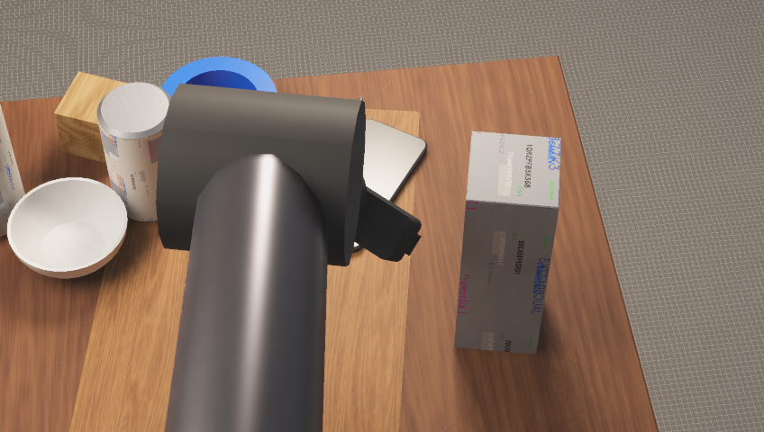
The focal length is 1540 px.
Which is at less depth: the box at (507, 240) or the bowl at (68, 227)?
Answer:
The box is in front.
What's the distance from my viewpoint to the can at (133, 144) in centimetres?
Answer:
Somewhere near 131 cm.
Check: the spot at pixel (708, 395) nearer than 400 cm to camera? True or false?
Answer:
true
Camera distance of the spot at pixel (399, 221) in centimetres?
Answer:
111 cm.
